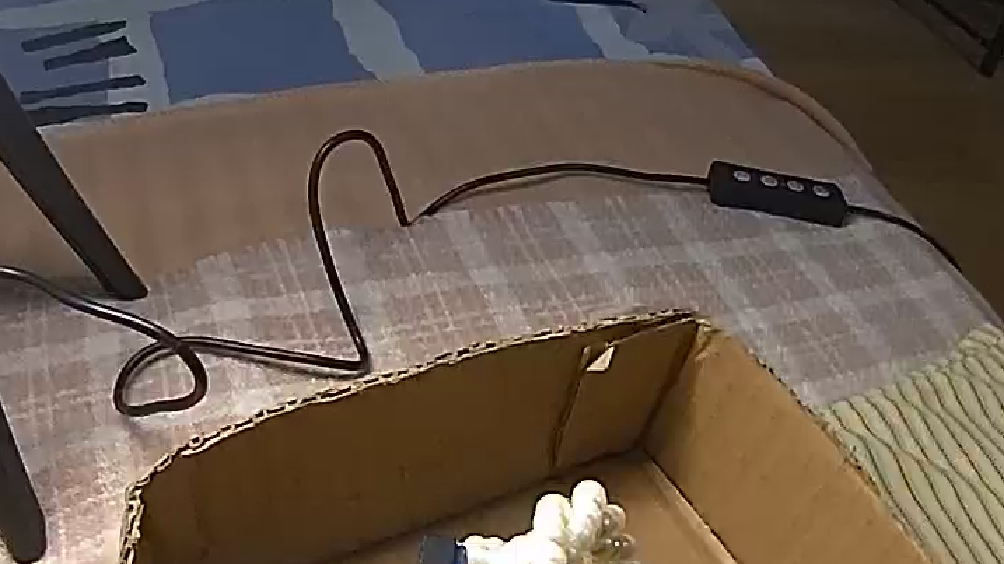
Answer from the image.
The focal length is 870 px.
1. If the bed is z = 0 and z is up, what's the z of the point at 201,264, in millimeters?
0
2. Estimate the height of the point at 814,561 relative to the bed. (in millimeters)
28
